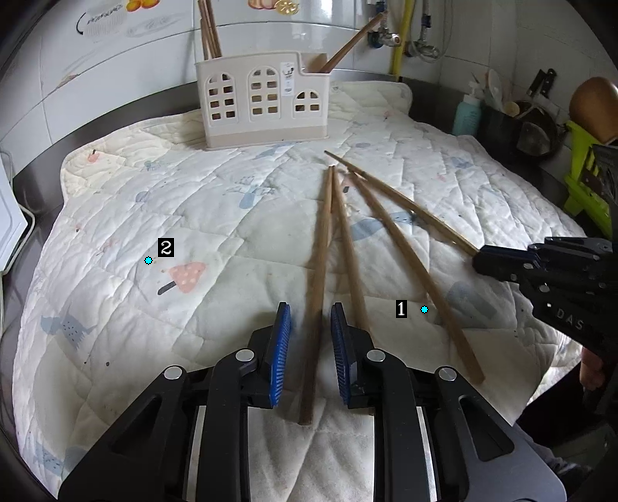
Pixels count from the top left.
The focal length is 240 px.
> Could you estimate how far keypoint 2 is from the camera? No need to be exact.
Approximately 15 cm
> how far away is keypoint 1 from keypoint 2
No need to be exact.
Approximately 20 cm
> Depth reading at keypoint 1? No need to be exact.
Approximately 13 cm
